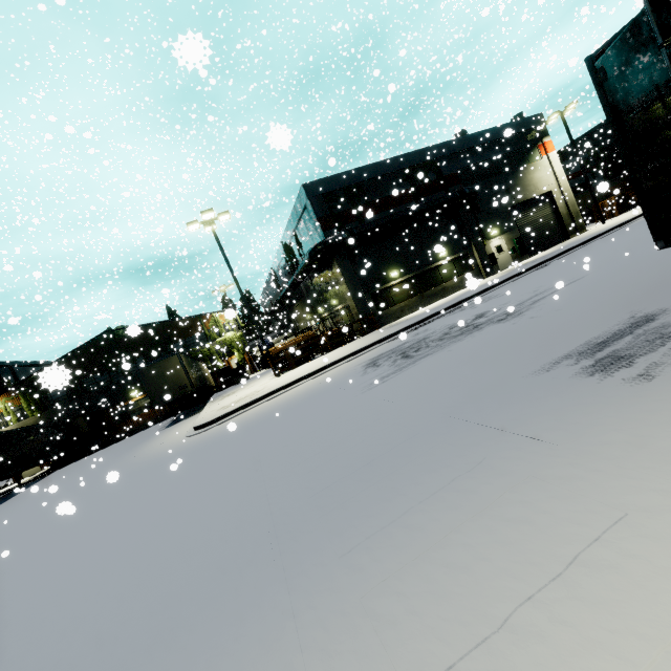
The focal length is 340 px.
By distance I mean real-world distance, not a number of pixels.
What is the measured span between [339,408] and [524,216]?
2820 centimetres

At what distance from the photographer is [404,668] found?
6.61 feet

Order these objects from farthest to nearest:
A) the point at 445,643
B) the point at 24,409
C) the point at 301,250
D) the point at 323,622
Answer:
the point at 24,409 > the point at 301,250 > the point at 323,622 > the point at 445,643

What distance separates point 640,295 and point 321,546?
797 cm

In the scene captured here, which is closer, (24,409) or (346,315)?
(346,315)

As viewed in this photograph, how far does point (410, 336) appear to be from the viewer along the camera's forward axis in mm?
15109

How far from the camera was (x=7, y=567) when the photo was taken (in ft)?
23.9

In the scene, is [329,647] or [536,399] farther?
[536,399]

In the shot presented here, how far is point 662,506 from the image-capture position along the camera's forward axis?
230cm

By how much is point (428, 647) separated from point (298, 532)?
210 cm

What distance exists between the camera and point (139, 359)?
114ft

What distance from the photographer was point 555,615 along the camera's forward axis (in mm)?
1938

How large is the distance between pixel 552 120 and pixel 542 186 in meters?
5.24

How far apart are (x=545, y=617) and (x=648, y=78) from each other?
560 cm

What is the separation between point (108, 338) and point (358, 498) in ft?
124

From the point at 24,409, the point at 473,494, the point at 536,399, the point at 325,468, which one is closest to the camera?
the point at 473,494

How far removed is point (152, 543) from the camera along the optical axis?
5.28 m

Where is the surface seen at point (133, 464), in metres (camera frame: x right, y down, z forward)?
(-7.91, 5.08, 13.16)

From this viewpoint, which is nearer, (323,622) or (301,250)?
(323,622)

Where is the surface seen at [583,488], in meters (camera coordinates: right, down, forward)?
(2.03, 1.25, 2.74)

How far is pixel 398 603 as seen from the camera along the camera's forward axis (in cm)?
243

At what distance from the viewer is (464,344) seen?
30.3 ft

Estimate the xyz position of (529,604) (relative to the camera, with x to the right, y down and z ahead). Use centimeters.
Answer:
(119, 165, 205)
